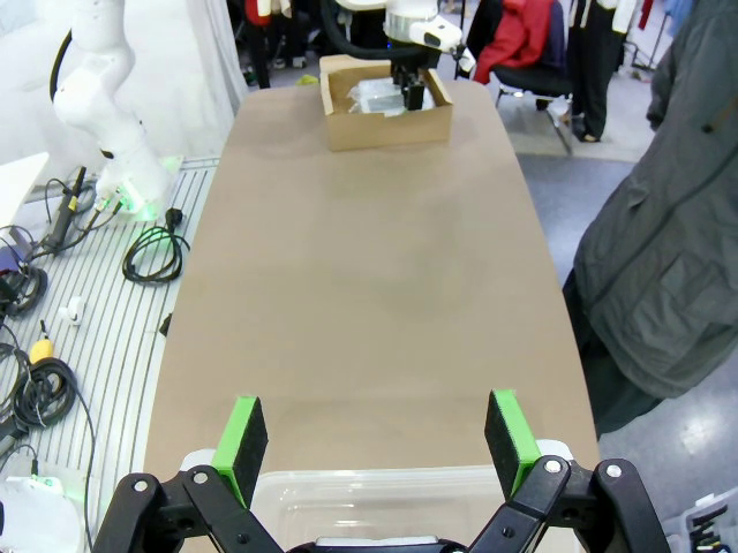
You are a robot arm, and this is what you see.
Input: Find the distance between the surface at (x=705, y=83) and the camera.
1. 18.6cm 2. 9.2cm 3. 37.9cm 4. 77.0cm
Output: 3
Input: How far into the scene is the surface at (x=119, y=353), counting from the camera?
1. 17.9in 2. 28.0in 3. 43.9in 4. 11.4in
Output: 2
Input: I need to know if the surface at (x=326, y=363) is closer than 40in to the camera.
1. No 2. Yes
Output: 2
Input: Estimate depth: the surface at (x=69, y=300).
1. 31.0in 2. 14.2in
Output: 1
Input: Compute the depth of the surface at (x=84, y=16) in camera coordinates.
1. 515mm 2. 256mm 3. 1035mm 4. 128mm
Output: 1
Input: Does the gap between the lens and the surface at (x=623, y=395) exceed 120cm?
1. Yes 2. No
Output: 2
